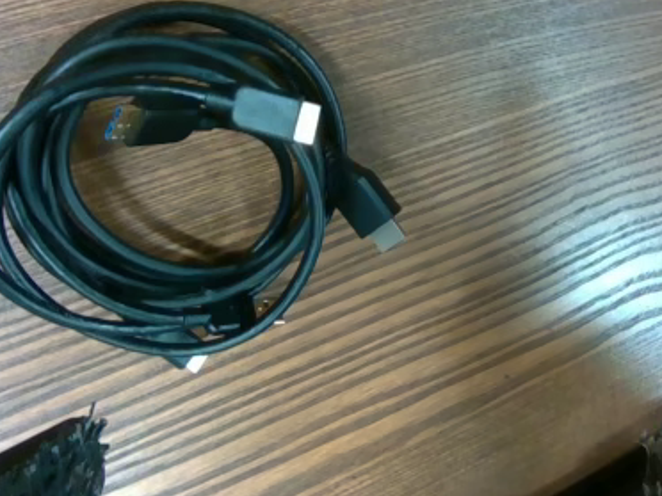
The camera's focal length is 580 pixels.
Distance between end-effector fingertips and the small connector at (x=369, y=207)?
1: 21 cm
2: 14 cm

2

